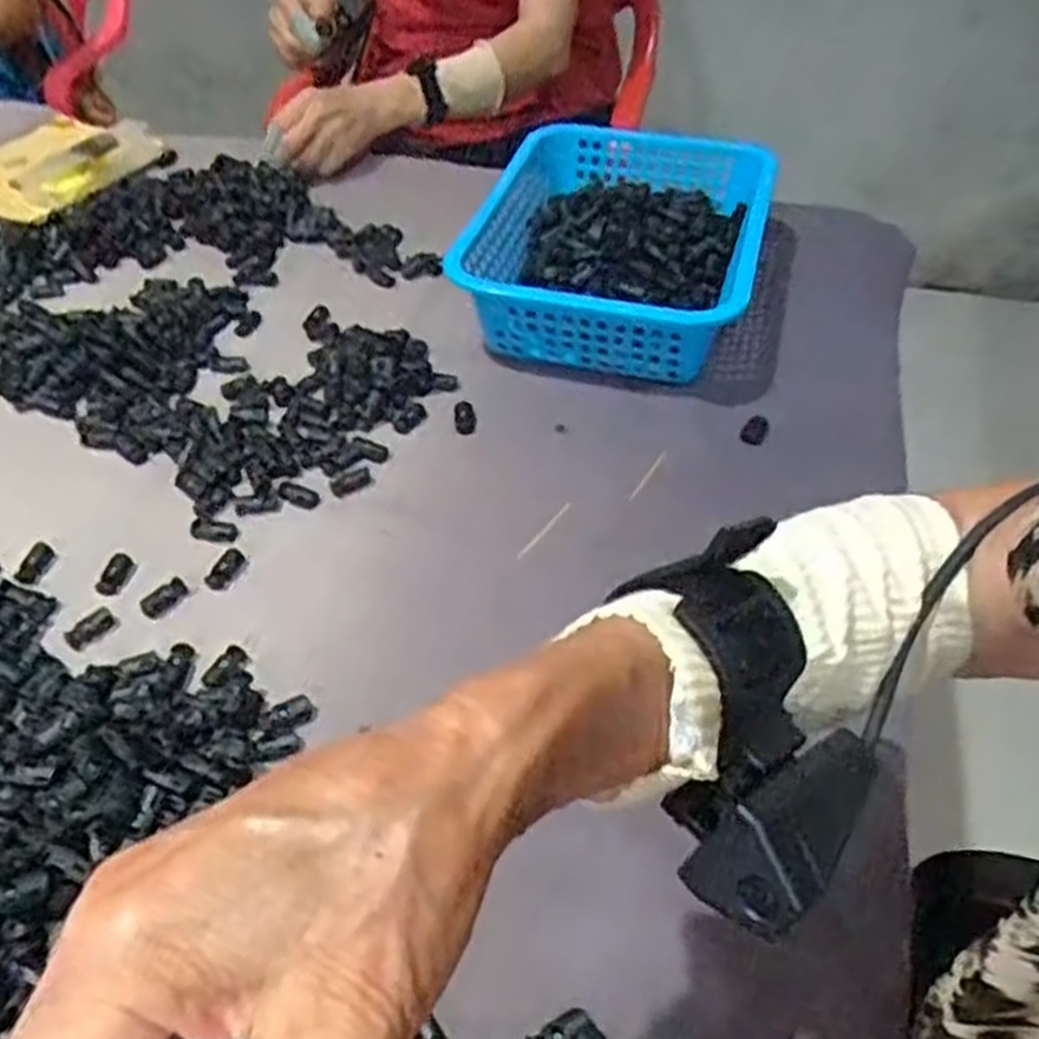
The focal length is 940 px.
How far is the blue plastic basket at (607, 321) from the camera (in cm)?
78.4
